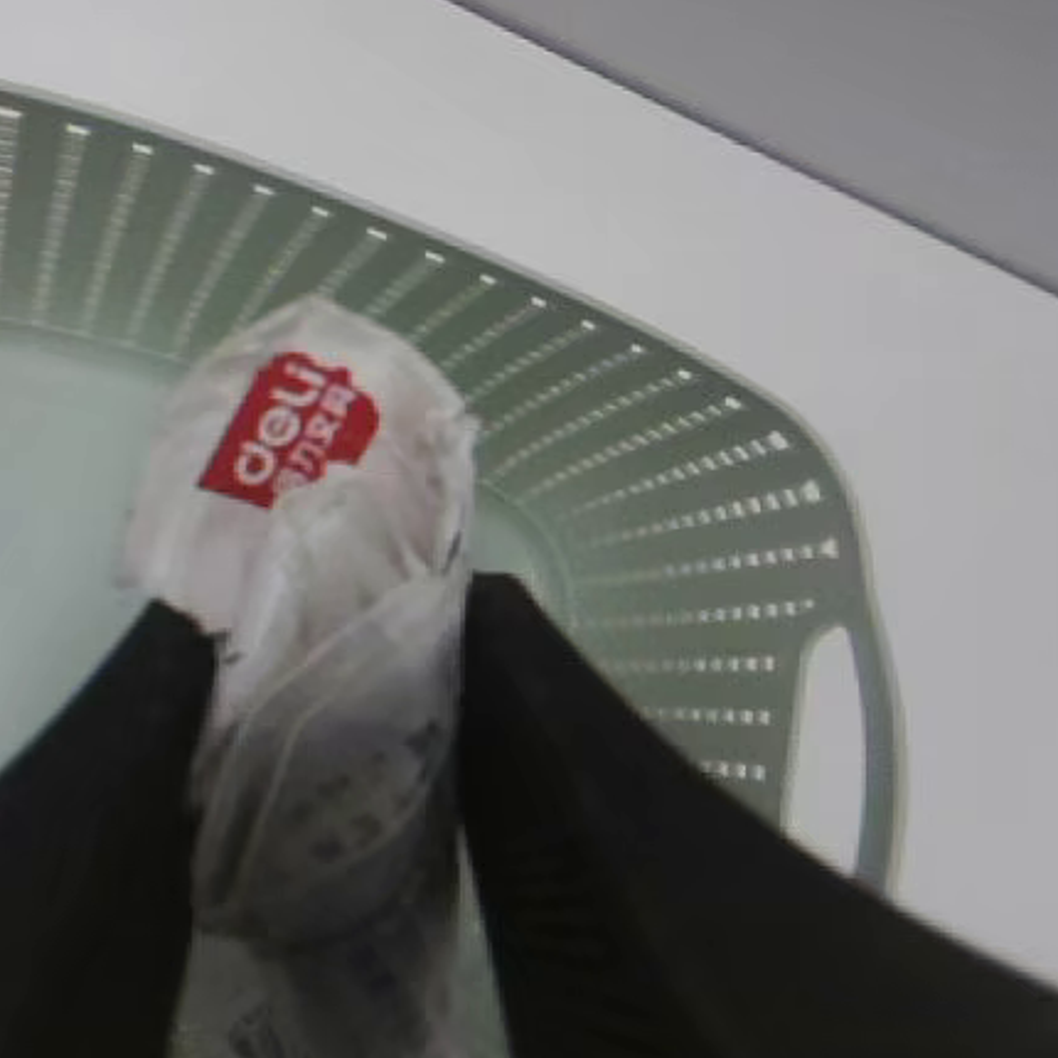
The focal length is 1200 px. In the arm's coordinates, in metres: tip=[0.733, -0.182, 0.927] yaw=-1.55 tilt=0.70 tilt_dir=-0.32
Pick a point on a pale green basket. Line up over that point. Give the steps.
Pale green basket: at (28, 188)
Going straight down, the gripper lands at: (343, 678)
Gap right in the picture ≈ -0.030 m
Gap up in the picture ≈ 0.089 m
Picture right, in the arm's axes = (cos(yaw), sin(yaw)) = (cos(-1.55), sin(-1.55)) = (0.021, -1.000)
Picture up, in the arm's axes = (-sin(yaw), cos(yaw)) = (1.000, 0.021)
Move = gap right * picture right + gap up * picture up = -0.030 * (0.021, -1.000) + 0.089 * (1.000, 0.021) = (0.088, 0.032) m
Target = tip + move = (0.733, -0.182) + (0.088, 0.032) = (0.821, -0.150) m
Length of the move = sqrt(0.088^2 + 0.032^2) = 0.094 m
Lined up already (within 0.02 m)? 0.094 >= 0.02, so no
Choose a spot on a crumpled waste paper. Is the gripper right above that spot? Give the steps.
Crumpled waste paper: at (308, 498)
Going straight down, the gripper lands at: (343, 678)
Gap right in the picture ≈ -0.008 m
Gap up in the picture ≈ 0.016 m
Picture right, in the arm's axes = (cos(yaw), sin(yaw)) = (cos(-1.55), sin(-1.55)) = (0.021, -1.000)
Picture up, in the arm's axes = (-sin(yaw), cos(yaw)) = (1.000, 0.021)
Move = gap right * picture right + gap up * picture up = -0.008 * (0.021, -1.000) + 0.016 * (1.000, 0.021) = (0.016, 0.008) m
Target = tip + move = (0.733, -0.182) + (0.016, 0.008) = (0.749, -0.174) m
Length of the move = sqrt(0.016^2 + 0.008^2) = 0.018 m
Lined up (within 0.02 m)? 0.018 < 0.02, so yes
